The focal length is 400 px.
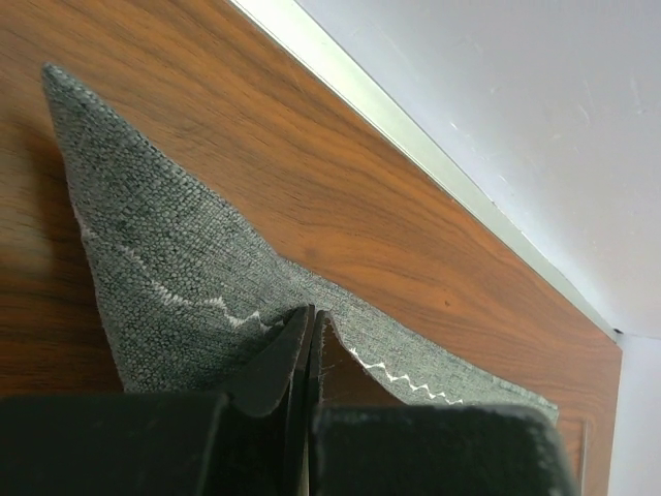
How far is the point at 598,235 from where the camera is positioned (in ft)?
1.093

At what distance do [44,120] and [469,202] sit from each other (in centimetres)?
23.4

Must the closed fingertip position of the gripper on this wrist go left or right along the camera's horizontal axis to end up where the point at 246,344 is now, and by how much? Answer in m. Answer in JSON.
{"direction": "left", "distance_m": 0.020}

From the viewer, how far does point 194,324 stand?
11.1cm

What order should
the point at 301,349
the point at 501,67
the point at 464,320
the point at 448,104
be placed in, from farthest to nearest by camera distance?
the point at 464,320
the point at 448,104
the point at 501,67
the point at 301,349

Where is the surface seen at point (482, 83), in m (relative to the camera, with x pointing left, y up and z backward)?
(-0.067, 0.077, -0.183)

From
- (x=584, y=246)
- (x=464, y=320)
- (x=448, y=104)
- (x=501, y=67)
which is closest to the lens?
(x=501, y=67)

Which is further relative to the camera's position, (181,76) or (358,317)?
(358,317)

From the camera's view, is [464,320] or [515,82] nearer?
[515,82]

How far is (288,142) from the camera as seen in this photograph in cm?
14.5

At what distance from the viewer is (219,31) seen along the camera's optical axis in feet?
0.402

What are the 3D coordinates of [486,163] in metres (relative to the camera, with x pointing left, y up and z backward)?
(-0.096, 0.056, -0.258)

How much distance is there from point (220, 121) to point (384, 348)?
12.1 centimetres

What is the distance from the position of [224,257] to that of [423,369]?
140 mm

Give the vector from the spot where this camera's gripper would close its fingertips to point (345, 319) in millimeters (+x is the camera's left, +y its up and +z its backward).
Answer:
(-12, -4, -17)

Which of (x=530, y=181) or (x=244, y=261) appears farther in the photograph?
(x=530, y=181)

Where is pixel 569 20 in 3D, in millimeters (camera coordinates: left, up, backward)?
(-83, 82, -141)

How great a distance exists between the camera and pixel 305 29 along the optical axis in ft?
0.512

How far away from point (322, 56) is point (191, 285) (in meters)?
0.109

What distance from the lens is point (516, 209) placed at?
0.313 meters

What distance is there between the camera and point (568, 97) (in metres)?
0.180

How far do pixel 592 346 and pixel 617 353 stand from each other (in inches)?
9.18

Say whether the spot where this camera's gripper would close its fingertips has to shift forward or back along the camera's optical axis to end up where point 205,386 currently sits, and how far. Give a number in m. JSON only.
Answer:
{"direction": "back", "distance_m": 0.032}

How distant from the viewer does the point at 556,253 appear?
400 millimetres

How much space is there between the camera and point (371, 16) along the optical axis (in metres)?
0.160

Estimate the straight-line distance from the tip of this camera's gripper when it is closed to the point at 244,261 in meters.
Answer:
0.039

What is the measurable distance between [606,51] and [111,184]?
17.7 cm
